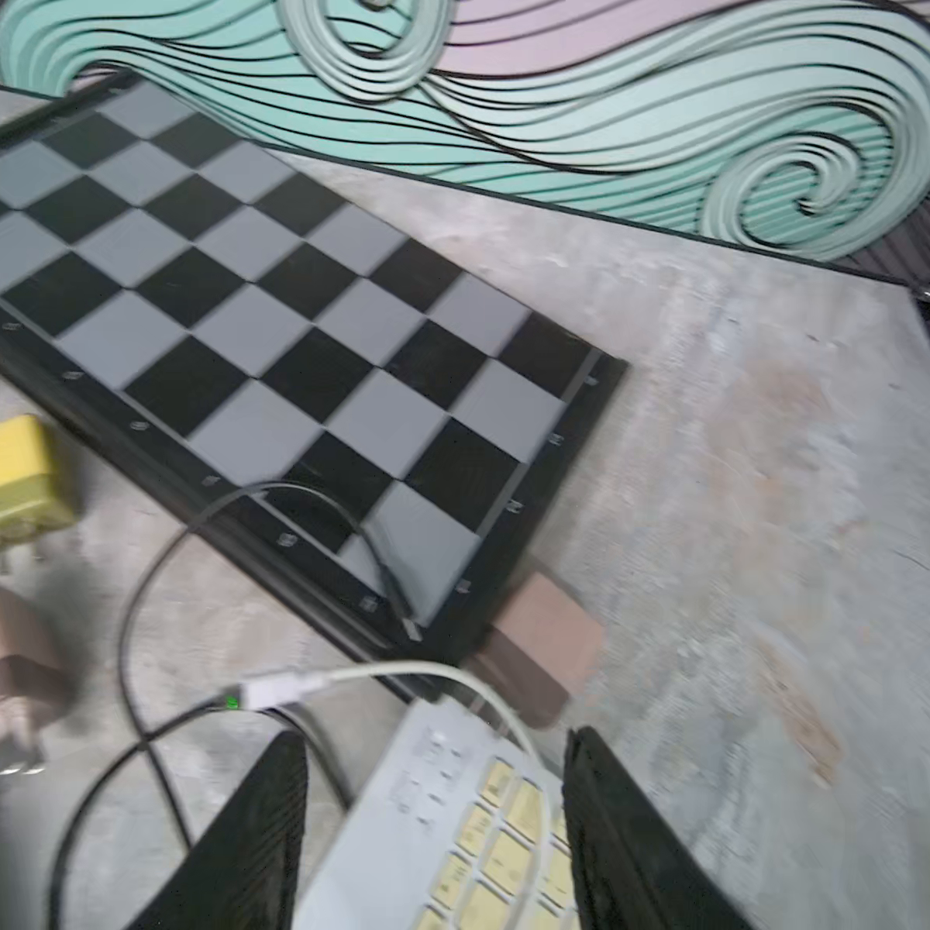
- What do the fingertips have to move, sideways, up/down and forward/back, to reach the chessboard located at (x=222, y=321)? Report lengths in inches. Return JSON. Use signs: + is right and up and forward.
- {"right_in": -3.9, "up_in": 1.3, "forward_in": 7.3}
